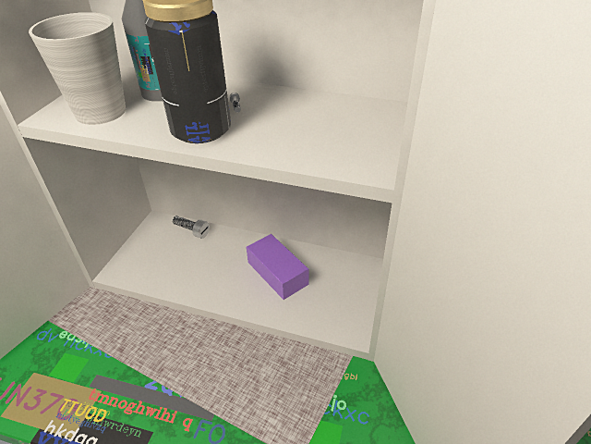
the cup seen at (83, 64) distance from viewpoint: 0.476m.
depth to the jar seen at (189, 67): 0.434m.
relative depth the point at (153, 196) wrt the point at (63, 256): 0.152m.
more distant of the point at (383, 73) / the block seen at (277, 265): The block seen at (277, 265).
lens-to-bolt seen at (196, 228) distance: 0.765m.
